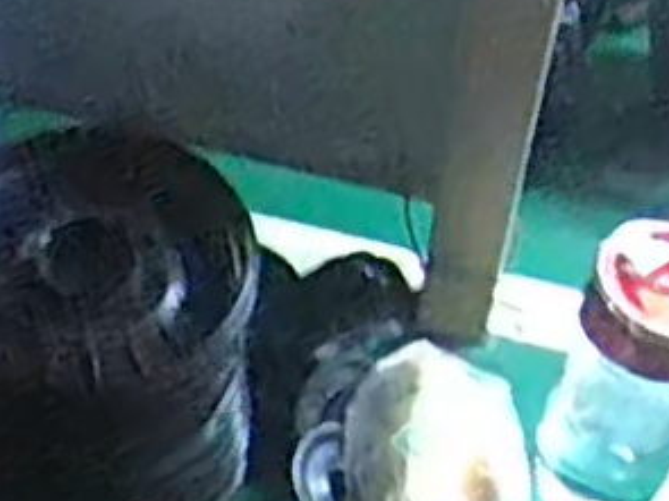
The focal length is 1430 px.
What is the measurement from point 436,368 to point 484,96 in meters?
0.146

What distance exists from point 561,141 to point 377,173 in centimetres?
25.8

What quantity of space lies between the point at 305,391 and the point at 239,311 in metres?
0.135

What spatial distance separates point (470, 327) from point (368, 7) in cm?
19.4

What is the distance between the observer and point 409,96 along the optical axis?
71.3cm

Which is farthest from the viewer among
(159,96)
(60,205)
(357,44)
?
(159,96)

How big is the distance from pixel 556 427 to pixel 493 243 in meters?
0.099

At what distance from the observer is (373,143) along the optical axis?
756mm

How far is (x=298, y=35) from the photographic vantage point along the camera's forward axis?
72.4cm

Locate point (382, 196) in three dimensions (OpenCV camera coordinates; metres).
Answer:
(0.026, -0.030, 0.792)

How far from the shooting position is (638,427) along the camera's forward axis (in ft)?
2.399

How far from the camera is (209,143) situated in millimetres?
807

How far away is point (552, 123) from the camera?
999 millimetres

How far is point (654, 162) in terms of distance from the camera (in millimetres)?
974

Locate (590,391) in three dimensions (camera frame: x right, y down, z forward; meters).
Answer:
(0.128, 0.070, 0.730)

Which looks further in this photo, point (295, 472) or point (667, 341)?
point (295, 472)

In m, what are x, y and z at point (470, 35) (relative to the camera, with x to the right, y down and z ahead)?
(0.063, -0.100, 0.662)

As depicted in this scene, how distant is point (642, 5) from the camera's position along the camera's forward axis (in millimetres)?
901

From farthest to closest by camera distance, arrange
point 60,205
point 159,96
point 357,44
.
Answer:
point 159,96, point 357,44, point 60,205

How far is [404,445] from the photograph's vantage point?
0.697m

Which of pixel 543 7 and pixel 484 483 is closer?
pixel 543 7

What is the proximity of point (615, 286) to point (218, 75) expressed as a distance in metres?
0.254
